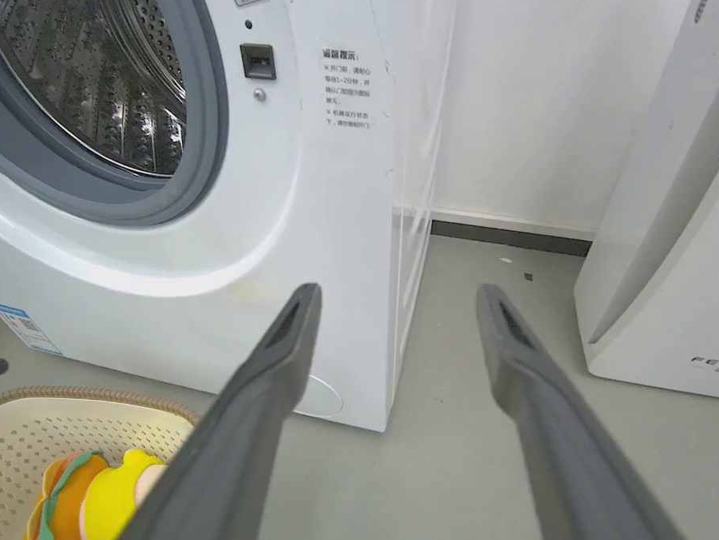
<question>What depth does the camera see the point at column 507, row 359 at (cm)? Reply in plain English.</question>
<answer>The point at column 507, row 359 appears at a camera distance of 8.2 cm.</answer>
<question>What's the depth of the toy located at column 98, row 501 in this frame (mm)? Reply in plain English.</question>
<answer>From where the picture was taken, the toy located at column 98, row 501 is about 436 mm away.</answer>
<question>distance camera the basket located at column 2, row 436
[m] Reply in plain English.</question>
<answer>The camera sees the basket located at column 2, row 436 at a depth of 0.474 m.</answer>
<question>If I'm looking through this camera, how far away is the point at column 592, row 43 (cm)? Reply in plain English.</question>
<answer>From where the picture was taken, the point at column 592, row 43 is about 59.7 cm away.</answer>
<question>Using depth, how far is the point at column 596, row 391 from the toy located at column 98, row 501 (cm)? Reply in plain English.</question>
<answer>Measured in 3D, the distance from the point at column 596, row 391 to the toy located at column 98, row 501 is 68.1 cm.</answer>
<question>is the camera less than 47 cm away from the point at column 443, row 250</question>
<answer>No.</answer>
